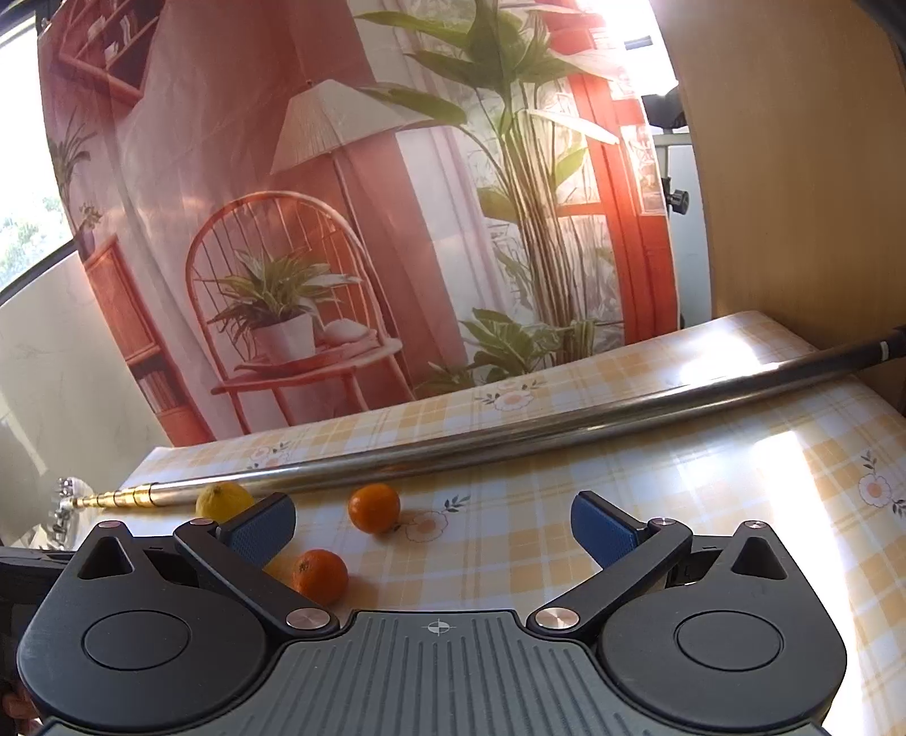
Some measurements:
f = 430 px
1. If this photo is mirrored horizontally, which side of the orange at [372, 507] will the yellow fruit at [221, 501] be on, left or right?
right
2. Imagine a barrier running down the left edge of the frame. Which would be nearer to it sideways, the orange at [372, 507] or the yellow fruit at [221, 501]?
the yellow fruit
